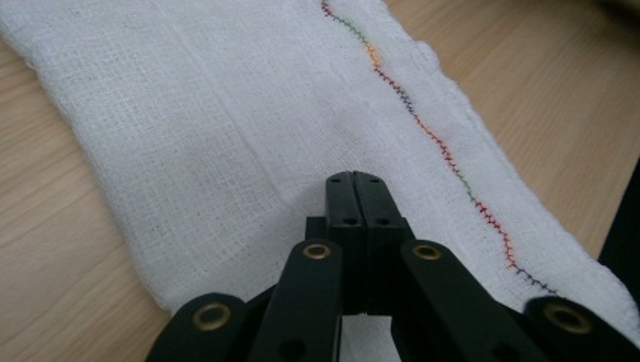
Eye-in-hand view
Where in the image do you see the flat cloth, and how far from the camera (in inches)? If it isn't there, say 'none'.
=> <227, 113>, 5.0 in
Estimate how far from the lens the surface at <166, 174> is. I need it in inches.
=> 4.3 in.
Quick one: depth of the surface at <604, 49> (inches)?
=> Its depth is about 10.0 in.
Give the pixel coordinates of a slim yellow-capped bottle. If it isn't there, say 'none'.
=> none
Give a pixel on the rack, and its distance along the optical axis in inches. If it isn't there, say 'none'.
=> none
